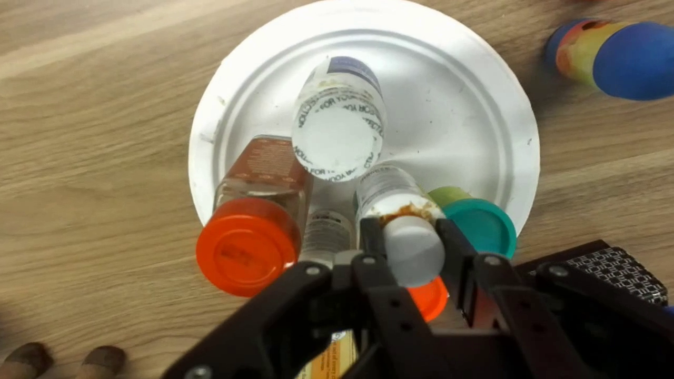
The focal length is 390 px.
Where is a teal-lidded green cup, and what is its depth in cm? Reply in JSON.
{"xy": [481, 226], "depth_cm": 21.7}
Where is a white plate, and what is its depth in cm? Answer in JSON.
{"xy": [484, 100], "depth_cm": 22.2}
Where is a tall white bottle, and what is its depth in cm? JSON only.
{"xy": [387, 187], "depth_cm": 18.4}
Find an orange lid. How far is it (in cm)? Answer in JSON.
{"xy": [429, 299], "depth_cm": 23.7}
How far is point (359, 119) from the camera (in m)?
0.159
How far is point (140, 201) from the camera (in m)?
0.276
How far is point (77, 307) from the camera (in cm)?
32.1
